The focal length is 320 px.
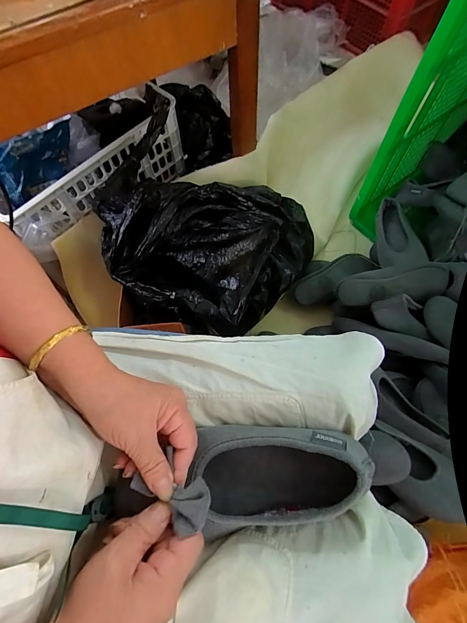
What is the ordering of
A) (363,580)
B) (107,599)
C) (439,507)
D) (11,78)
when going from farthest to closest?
(439,507), (11,78), (363,580), (107,599)

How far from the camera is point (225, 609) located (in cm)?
26.1

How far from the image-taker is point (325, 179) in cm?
102.9

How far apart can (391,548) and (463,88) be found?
905mm

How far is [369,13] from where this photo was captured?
3.736 feet

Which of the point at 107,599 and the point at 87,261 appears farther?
the point at 87,261

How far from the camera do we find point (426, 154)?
92.2 centimetres

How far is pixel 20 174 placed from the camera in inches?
26.72

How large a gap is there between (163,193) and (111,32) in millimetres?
222

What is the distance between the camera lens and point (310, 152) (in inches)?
39.77

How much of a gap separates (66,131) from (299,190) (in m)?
0.67

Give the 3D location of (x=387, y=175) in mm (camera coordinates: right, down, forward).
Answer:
(402, -354, 843)

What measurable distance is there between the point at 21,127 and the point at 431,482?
814mm

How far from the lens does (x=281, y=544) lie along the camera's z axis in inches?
11.46

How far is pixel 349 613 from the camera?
0.27 meters

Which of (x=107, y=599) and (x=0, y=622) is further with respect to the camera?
(x=107, y=599)

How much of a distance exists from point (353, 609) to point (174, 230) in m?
0.58

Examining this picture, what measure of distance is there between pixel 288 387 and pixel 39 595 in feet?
0.81

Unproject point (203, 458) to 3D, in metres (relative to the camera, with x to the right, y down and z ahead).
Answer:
(-0.028, 0.139, 0.306)

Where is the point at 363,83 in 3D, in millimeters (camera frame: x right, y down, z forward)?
(435, -761, 1079)

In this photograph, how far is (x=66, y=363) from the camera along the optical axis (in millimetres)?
268

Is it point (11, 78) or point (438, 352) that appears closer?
point (11, 78)

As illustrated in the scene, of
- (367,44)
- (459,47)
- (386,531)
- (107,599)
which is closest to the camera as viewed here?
(107,599)
